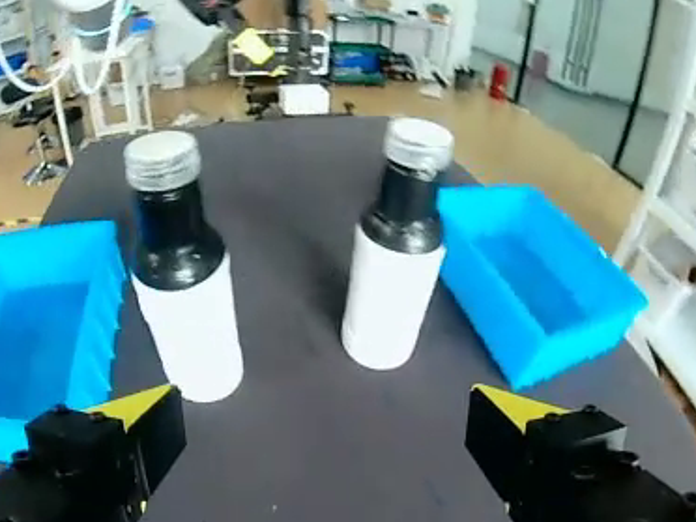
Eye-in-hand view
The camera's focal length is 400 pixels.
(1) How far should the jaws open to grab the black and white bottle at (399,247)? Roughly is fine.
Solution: 6 cm.
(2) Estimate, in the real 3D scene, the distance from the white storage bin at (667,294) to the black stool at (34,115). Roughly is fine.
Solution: 336 cm.
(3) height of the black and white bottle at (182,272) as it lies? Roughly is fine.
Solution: 20 cm.
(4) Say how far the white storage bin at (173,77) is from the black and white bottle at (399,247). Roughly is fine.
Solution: 407 cm.
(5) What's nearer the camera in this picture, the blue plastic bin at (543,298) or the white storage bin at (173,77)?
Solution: The blue plastic bin.
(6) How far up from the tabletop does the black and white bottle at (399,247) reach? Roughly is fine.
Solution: 20 cm.
